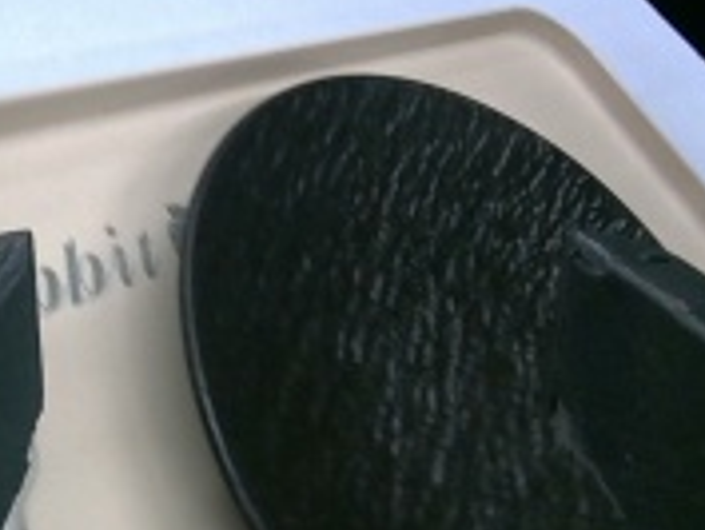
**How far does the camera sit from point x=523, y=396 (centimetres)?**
26.9cm

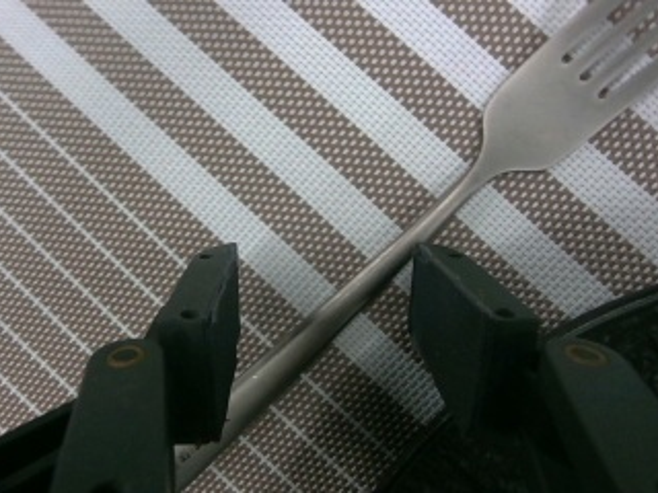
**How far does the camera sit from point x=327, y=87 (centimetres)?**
11.4cm

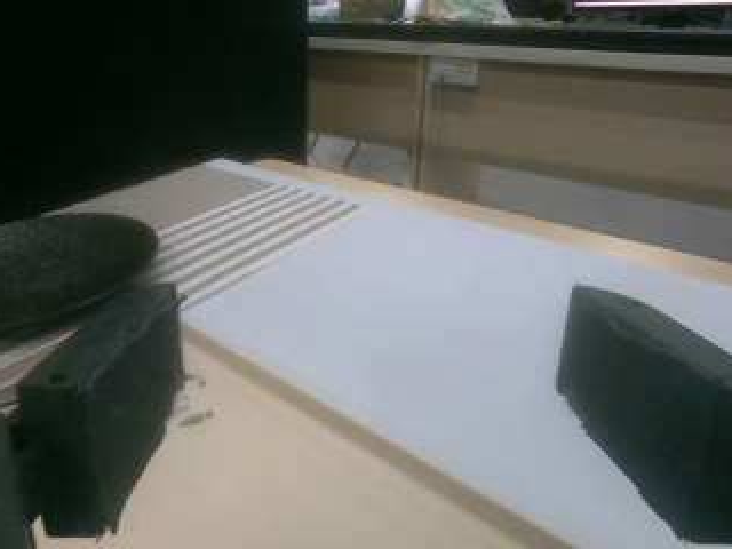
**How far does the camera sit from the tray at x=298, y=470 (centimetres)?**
25.5cm

